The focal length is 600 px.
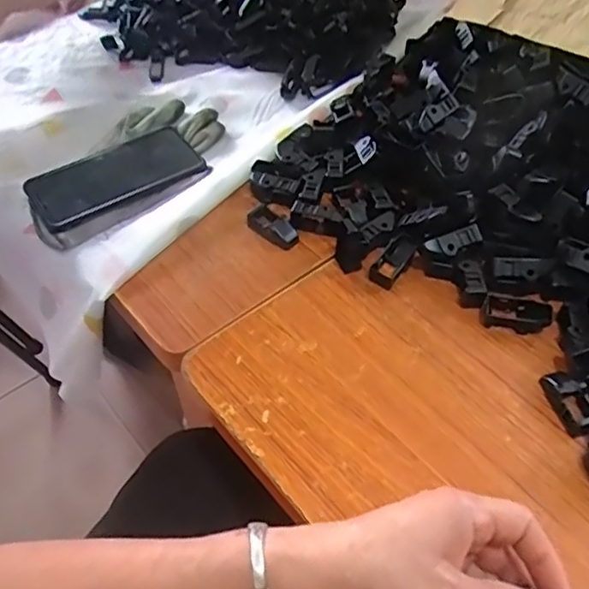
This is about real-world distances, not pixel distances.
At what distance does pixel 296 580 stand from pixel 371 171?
0.383 metres

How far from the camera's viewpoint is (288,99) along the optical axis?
26.70 inches

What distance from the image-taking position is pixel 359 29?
695 mm

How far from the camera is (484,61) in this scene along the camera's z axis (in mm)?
589

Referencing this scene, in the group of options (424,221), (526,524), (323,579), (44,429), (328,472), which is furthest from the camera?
(44,429)

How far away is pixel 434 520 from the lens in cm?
30.1

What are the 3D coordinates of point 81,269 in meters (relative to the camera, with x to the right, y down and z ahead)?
(-0.181, -0.022, 0.509)

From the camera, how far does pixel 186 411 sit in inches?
30.74

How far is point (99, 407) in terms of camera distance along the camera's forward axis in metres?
1.103

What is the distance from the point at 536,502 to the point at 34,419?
93.1 centimetres

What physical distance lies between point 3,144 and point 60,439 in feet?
2.164

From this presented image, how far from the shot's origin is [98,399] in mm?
1099

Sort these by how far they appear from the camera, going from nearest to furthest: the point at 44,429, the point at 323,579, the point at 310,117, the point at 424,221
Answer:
the point at 323,579 → the point at 424,221 → the point at 310,117 → the point at 44,429

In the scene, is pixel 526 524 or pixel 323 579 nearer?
pixel 323 579

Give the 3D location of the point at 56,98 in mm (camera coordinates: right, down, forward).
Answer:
(-272, -225, 685)

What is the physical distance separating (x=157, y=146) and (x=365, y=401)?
0.331m

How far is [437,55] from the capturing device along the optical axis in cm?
63.1

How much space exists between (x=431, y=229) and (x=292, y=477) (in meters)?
0.237

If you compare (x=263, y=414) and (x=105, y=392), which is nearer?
(x=263, y=414)

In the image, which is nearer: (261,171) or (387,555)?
(387,555)

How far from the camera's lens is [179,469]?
605 millimetres

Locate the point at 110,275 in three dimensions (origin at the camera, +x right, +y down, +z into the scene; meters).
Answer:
(-0.157, -0.016, 0.510)

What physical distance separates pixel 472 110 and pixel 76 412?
86.6cm
